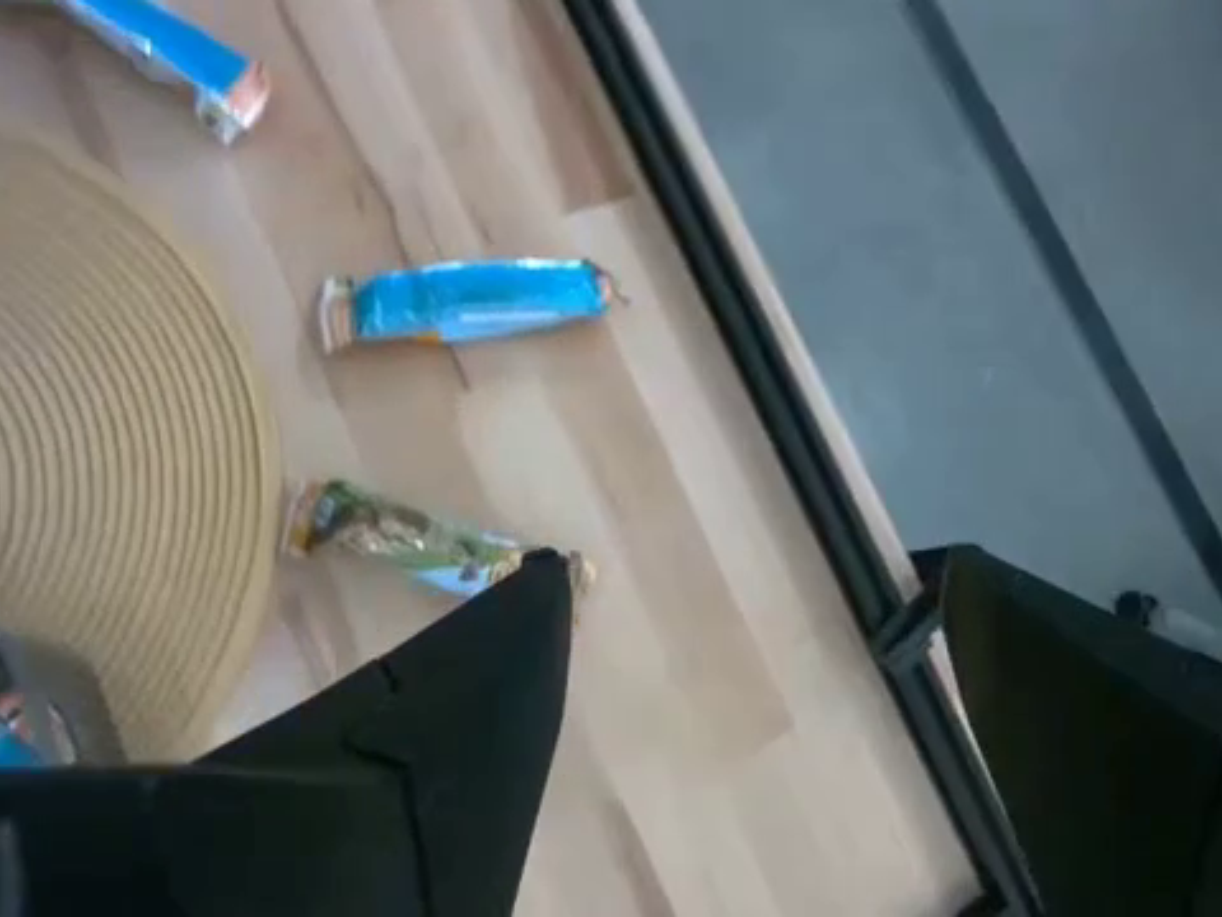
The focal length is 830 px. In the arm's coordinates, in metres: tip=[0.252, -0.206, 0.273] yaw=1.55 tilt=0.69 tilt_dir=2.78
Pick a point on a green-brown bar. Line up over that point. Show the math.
Green-brown bar: at (411, 538)
Spot straight below the gripper: (556, 664)
Gap right in the image ≈ -0.064 m
Gap up in the image ≈ 0.049 m
Image right, in the arm's axes = (cos(yaw), sin(yaw)) = (cos(1.55), sin(1.55)) = (0.021, 1.000)
Image up, in the arm's axes = (-sin(yaw), cos(yaw)) = (-1.000, 0.021)
Move = gap right × image right + gap up × image up = -0.064 × (0.021, 1.000) + 0.049 × (-1.000, 0.021) = (-0.050, -0.063) m
Target = tip + move = (0.252, -0.206) + (-0.050, -0.063) = (0.202, -0.269) m
Length of the move = √((-0.050)² + (-0.063)²) = 0.080 m
Lined up to begin with (within 0.02 m)? 0.080 ≥ 0.02, so no
